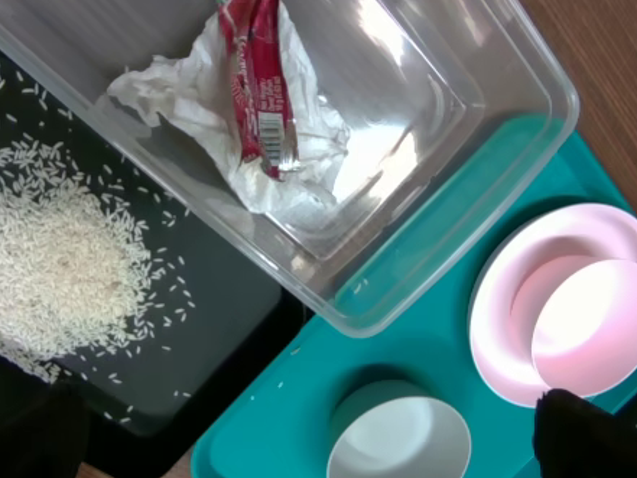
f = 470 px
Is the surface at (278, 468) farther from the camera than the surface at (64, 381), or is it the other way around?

surface at (278, 468)

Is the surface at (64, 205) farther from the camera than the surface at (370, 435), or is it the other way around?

surface at (370, 435)

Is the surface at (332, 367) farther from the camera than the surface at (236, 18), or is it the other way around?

surface at (332, 367)

